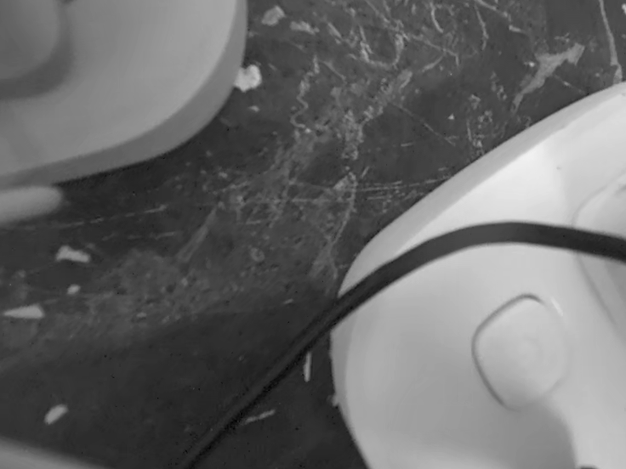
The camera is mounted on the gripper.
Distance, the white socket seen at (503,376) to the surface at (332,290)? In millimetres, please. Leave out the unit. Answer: 41
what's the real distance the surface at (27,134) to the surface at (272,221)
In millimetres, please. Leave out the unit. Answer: 44
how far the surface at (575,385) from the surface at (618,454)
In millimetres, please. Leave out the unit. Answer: 15
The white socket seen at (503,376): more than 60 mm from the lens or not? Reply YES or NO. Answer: YES
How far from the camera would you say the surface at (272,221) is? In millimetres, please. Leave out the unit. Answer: 119
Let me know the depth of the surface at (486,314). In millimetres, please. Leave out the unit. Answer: 92
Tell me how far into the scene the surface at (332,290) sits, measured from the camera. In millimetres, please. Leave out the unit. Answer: 120
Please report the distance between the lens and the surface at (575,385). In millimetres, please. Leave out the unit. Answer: 92
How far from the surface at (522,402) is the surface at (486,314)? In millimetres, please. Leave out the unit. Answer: 15
